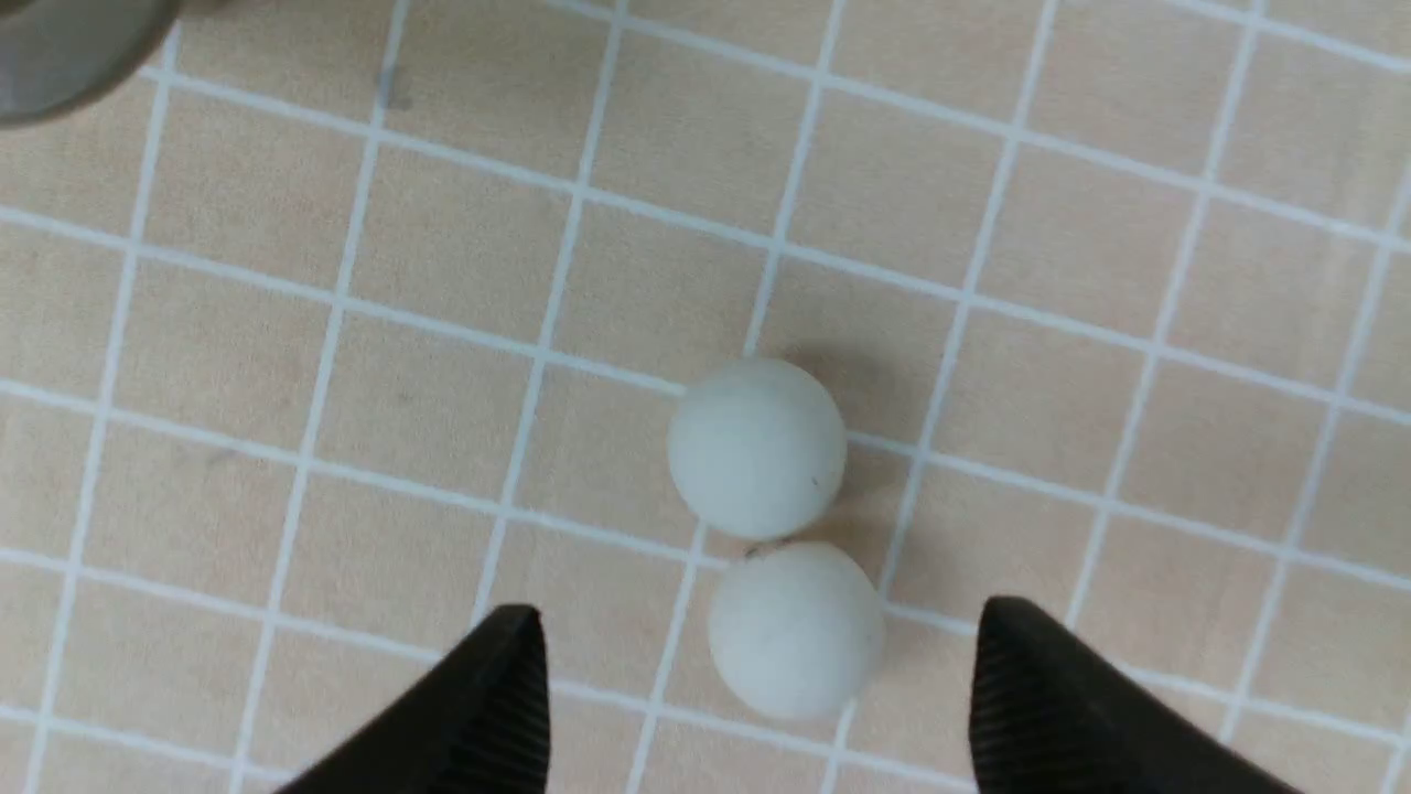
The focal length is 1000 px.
Q: is the outer ball over 64 mm wide
A: No.
Q: Quick one: depth of the outer ball in mm? Just the number.
A: 208
